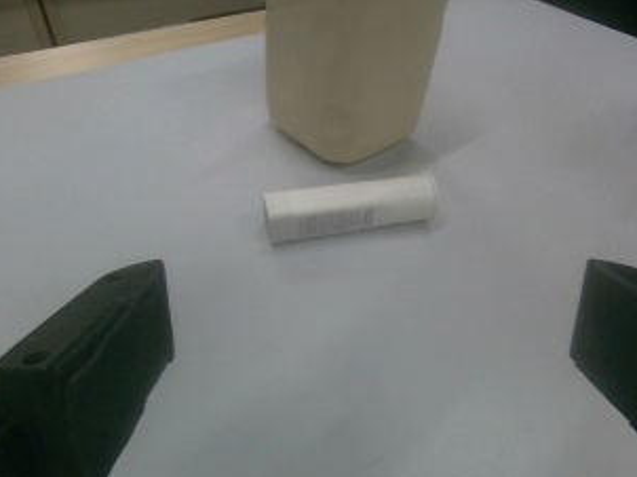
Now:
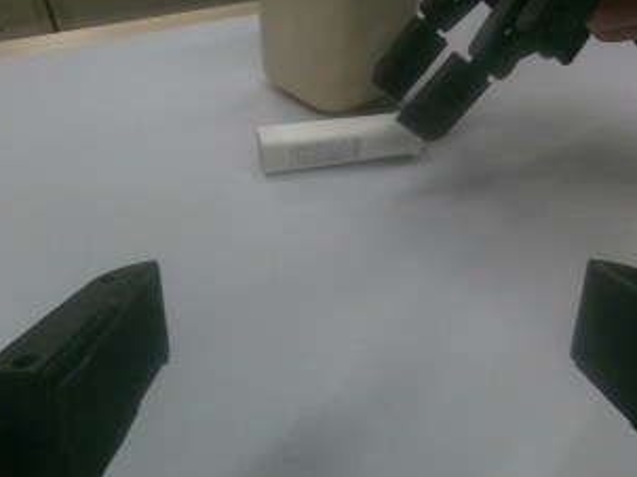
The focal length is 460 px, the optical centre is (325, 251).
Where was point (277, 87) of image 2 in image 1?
[283, 132]
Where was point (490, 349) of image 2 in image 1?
[511, 472]
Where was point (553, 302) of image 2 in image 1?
[577, 410]
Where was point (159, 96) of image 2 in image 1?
[158, 139]
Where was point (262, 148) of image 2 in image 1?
[269, 219]
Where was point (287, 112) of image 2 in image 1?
[294, 163]
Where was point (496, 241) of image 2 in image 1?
[516, 331]
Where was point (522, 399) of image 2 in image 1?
out of view
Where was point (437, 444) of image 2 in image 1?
out of view
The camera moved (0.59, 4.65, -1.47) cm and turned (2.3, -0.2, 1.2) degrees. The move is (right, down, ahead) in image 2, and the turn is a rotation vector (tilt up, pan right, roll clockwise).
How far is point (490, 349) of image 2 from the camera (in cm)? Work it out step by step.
Same point in image 1: (511, 472)
Lens distortion: small
Corrected for the turn = (511, 472) rotated by (-2.3, 0.2, -1.2) degrees = (522, 491)
Disparity in y = 491 - 349 = 142 px
Pixels from centre = 491 - 251 = 240 px
Depth = (focal length * move down - pixels from centre * move ahead) / disparity = (460 * 4.65 - 240 * (-1.47)) / 142 = (2139 - (-352.8)) / 142 = 2491.8 / 142 = 17.5 cm
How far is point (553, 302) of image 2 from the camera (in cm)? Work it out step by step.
Same point in image 1: (577, 410)
Lens distortion: small
Corrected for the turn = (577, 410) rotated by (-2.3, 0.2, -1.2) degrees = (586, 426)
Disparity in y = 426 - 302 = 124 px
Pixels from centre = 426 - 251 = 175 px
Depth = (focal length * move down - pixels from centre * move ahead) / disparity = (460 * 4.65 - 175 * (-1.47)) / 124 = (2139 - (-257.25)) / 124 = 2396.25 / 124 = 19.3 cm
